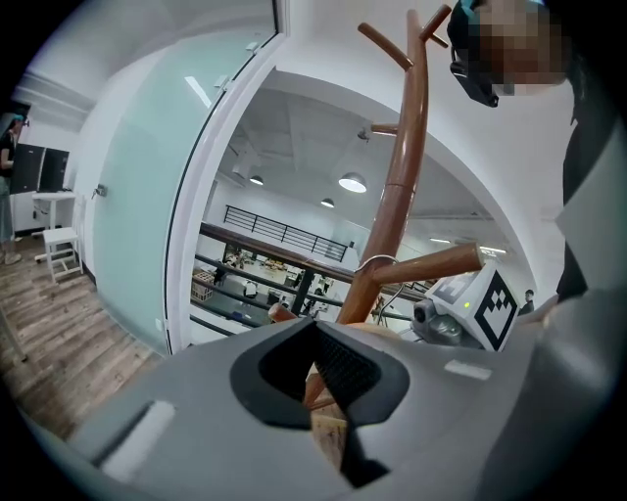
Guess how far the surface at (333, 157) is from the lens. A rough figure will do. 4.0m
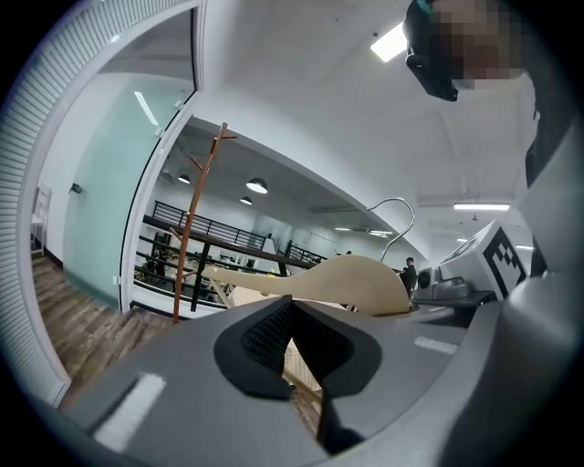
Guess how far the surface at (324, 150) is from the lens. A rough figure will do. 1.8m
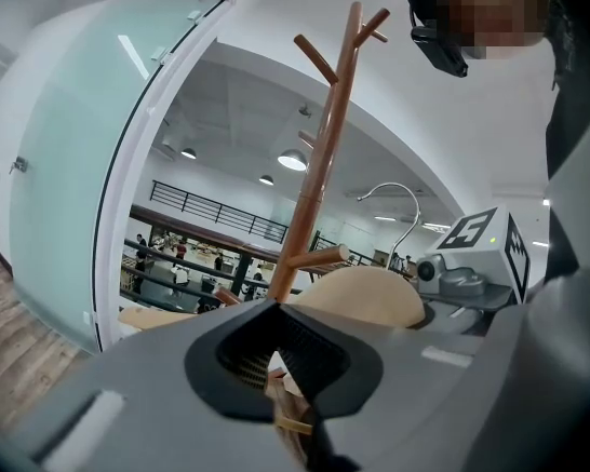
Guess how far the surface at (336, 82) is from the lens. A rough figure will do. 0.2m
